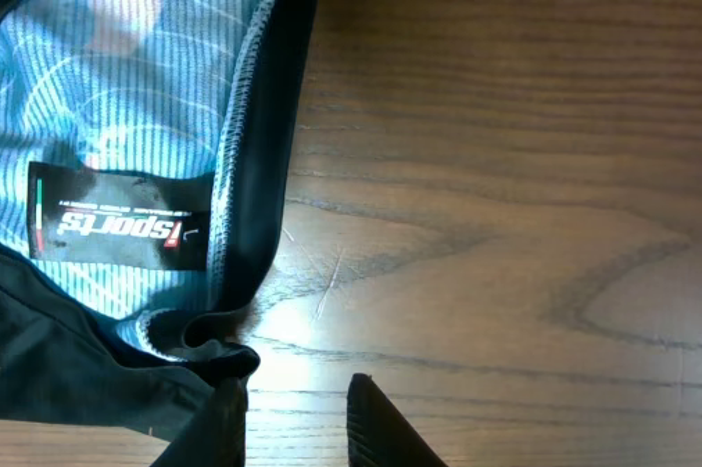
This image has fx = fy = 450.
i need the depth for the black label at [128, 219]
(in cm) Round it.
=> The black label at [128, 219] is at a depth of 14 centimeters.
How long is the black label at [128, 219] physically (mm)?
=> The longest visible dimension of the black label at [128, 219] is 55 millimeters.
